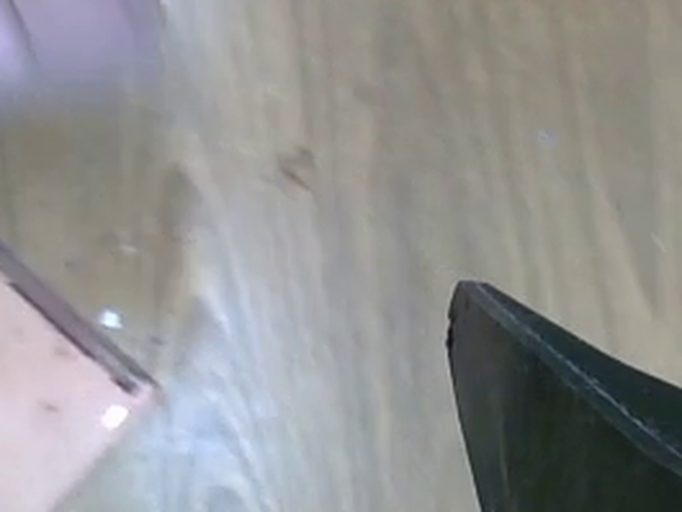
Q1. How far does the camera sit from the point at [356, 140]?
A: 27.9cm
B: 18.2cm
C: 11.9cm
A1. A

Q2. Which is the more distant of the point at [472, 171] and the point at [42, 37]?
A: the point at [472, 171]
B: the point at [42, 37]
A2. A

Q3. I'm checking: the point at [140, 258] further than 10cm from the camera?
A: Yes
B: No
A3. A

